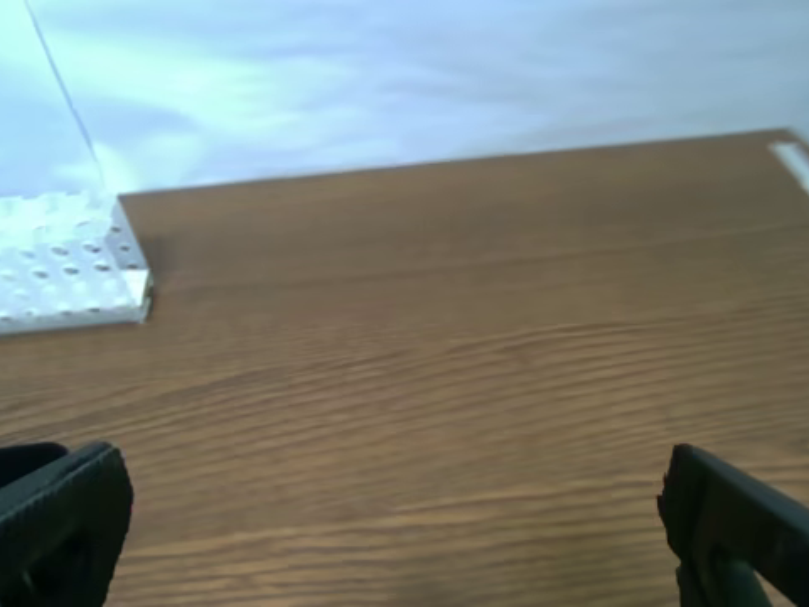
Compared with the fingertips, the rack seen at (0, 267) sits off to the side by 30.1 centimetres left.
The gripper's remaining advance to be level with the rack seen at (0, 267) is 25.7 centimetres.
